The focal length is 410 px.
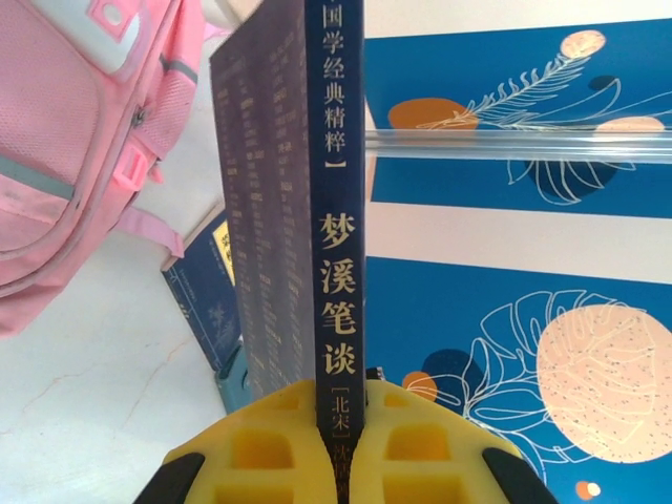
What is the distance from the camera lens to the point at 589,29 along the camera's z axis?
0.503m

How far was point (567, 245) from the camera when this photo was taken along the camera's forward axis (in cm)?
71.4

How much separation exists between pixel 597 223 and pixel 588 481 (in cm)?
41.4

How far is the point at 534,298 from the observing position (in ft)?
2.315

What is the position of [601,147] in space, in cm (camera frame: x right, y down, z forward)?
(46.3, -18.2, 71.5)

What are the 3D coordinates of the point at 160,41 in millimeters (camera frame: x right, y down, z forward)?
(-147, -174, 340)

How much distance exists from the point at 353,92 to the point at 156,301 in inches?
16.97

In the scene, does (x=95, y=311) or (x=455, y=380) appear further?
(x=455, y=380)

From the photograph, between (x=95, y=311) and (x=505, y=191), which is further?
(x=505, y=191)

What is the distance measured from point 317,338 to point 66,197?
0.799 ft

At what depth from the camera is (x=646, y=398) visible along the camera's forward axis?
627mm

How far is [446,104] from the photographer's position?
69.7cm

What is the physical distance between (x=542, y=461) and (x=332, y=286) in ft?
2.411

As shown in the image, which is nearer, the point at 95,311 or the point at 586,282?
the point at 95,311

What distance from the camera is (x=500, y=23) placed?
0.513 metres

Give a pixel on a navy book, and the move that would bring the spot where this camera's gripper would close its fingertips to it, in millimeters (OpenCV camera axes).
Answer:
[336, 210], offset (-2, -41, -28)

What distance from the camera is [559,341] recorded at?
67.8 centimetres

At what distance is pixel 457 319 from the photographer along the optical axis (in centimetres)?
73.0
